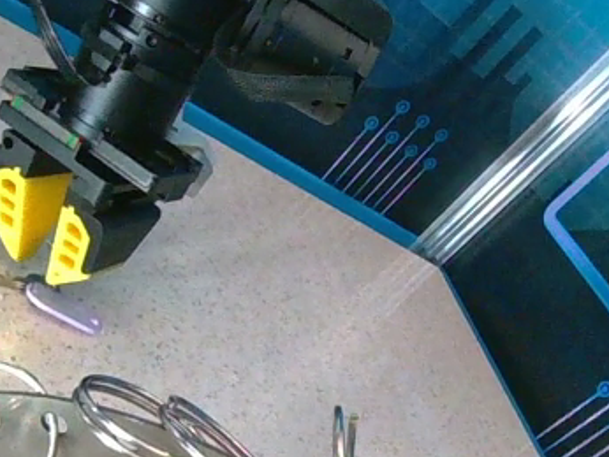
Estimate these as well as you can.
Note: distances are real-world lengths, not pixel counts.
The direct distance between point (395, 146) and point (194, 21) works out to 59.5 centimetres.
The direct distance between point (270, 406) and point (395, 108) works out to 49.5 centimetres.
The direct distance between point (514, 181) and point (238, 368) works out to 58.6 centimetres.
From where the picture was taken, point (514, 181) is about 92.5 centimetres away.
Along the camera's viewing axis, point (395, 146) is 89.0 centimetres out.
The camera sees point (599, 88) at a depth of 86.4 centimetres.
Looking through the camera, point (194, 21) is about 31.9 centimetres away.
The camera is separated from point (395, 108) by 85.4 centimetres.
